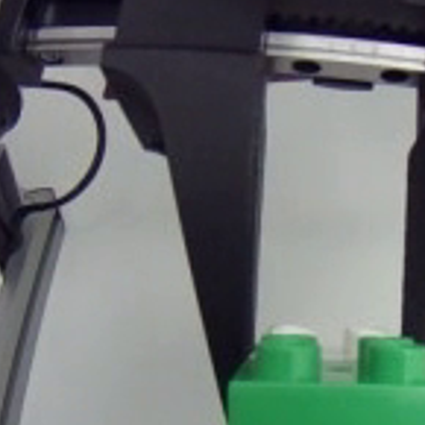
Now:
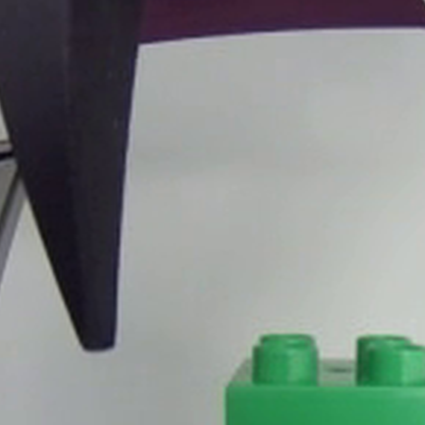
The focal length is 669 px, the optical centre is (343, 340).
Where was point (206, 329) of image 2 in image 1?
hidden
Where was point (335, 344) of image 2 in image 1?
hidden
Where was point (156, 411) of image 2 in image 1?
out of view
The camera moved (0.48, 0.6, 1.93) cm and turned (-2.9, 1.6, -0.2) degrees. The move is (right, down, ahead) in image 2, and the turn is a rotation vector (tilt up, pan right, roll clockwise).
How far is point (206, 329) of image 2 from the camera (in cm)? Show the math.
In image 1: hidden, so can't triangulate
Depth ~ 34.1 cm
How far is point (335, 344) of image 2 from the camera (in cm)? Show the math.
In image 1: hidden, so can't triangulate
Depth ~ 33.9 cm
